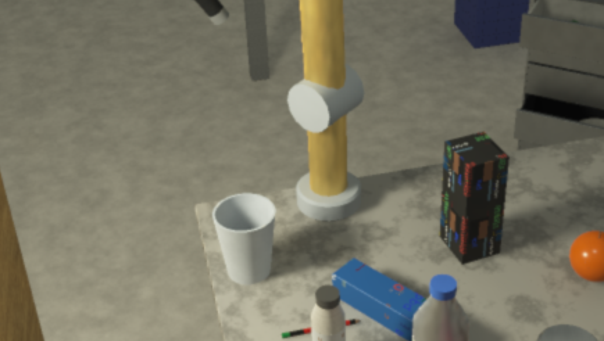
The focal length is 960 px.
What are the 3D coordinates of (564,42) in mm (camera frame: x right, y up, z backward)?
(741, 362, -2671)

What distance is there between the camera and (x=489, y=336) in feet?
4.20

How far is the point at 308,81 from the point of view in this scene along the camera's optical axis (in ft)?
4.53

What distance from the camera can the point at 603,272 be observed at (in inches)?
51.89

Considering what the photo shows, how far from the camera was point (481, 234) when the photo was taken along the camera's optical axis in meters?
1.38

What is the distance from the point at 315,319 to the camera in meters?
1.19

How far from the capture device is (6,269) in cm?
136.0

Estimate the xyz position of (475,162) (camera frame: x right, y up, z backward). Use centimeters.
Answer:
(23.7, 1.1, -130.2)

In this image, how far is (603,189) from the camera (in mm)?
1531

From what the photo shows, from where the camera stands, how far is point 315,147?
56.74 inches

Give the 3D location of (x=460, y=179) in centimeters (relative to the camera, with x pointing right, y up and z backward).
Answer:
(22.1, -1.2, -133.1)

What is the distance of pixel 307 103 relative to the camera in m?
1.39
